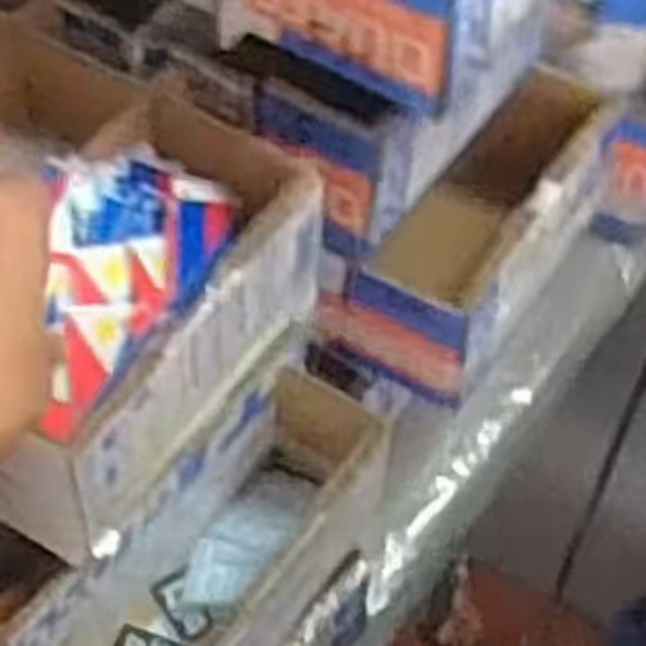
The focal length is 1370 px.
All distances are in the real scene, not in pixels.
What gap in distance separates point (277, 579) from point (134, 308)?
11.7cm

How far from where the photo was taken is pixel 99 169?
0.525 m

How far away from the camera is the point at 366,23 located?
1.692ft

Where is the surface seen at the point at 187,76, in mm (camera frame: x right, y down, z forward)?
(-55, -99, 568)

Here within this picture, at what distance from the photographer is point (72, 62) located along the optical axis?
566mm

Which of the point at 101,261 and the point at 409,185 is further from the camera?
the point at 409,185

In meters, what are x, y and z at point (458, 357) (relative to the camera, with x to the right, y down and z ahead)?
(0.061, 0.016, 0.623)

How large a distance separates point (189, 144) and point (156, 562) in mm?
175

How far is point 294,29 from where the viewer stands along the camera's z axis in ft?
1.771

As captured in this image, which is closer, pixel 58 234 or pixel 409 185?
pixel 58 234

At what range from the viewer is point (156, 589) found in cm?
57.7

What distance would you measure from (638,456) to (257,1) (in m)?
0.821

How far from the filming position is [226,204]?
539 mm

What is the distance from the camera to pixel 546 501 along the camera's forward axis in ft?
4.516

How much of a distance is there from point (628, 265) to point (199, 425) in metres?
0.367

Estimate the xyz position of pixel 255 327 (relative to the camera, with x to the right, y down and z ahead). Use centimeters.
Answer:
(-2.6, 0.2, 52.8)

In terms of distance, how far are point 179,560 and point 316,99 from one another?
20.2 cm

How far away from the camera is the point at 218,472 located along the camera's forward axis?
1.870 ft

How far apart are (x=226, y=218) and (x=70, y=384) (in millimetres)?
92

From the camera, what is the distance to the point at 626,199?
793 millimetres
